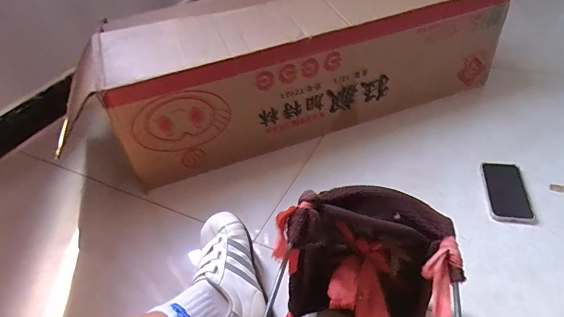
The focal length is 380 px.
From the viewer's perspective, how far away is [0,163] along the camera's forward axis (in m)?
1.013

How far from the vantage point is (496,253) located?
675mm

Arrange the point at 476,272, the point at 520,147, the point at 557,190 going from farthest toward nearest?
1. the point at 520,147
2. the point at 557,190
3. the point at 476,272

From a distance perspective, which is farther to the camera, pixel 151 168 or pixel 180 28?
pixel 151 168

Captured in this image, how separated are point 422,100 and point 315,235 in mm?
655

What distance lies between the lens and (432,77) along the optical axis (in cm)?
96.0

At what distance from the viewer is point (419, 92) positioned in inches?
38.36

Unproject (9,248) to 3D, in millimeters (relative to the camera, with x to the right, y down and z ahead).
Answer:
(-684, 226, 957)

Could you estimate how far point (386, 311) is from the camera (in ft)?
1.825

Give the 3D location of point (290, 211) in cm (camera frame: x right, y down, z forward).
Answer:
(1.1, 6.9, 49.5)

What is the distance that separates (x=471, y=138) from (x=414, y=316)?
50.0cm

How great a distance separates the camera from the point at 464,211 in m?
0.743

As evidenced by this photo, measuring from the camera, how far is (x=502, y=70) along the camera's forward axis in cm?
105.4

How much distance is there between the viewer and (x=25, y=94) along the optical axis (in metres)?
1.057

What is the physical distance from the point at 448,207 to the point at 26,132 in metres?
1.177

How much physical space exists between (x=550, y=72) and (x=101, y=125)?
50.10 inches

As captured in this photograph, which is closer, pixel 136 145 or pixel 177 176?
pixel 136 145

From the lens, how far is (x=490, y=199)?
0.760m

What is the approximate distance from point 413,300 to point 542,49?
954 millimetres

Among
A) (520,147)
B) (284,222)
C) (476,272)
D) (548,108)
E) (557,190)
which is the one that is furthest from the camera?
(548,108)

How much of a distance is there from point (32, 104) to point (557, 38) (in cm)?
152.7

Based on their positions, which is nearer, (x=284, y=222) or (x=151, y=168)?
(x=284, y=222)

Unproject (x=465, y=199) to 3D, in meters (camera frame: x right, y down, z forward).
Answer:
(0.368, 0.081, 0.765)
